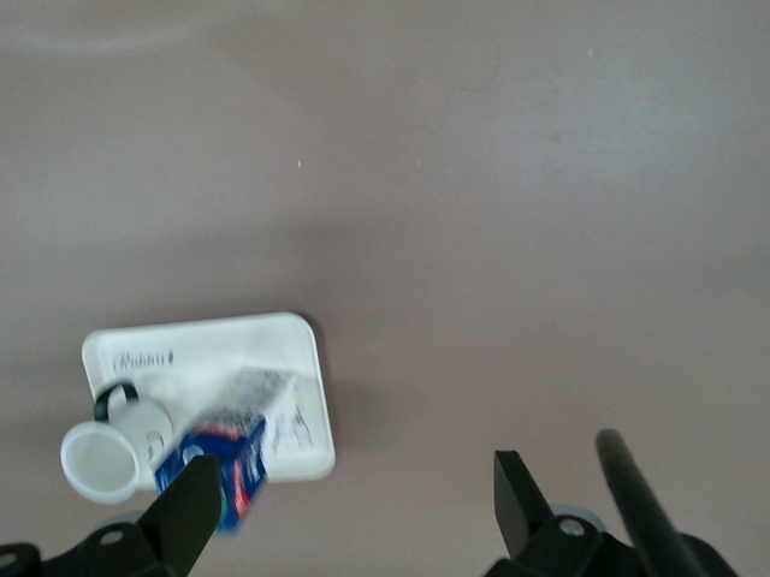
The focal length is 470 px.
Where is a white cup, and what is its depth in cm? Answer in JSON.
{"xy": [111, 450], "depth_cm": 54.3}
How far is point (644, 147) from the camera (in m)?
0.488
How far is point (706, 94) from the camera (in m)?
0.471
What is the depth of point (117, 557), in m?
0.096
